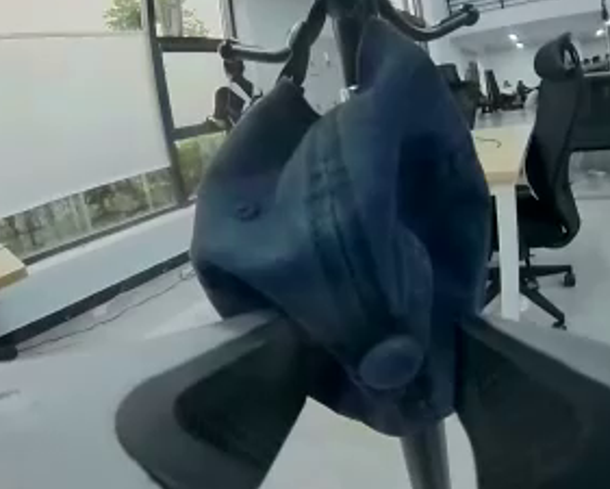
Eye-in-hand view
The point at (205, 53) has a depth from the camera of 288 cm.
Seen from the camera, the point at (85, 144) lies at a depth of 245 cm.
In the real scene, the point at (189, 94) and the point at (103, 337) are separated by 217 cm, point to point.
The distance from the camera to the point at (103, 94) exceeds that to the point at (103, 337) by 47 cm.
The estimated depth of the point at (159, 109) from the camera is 276 cm.
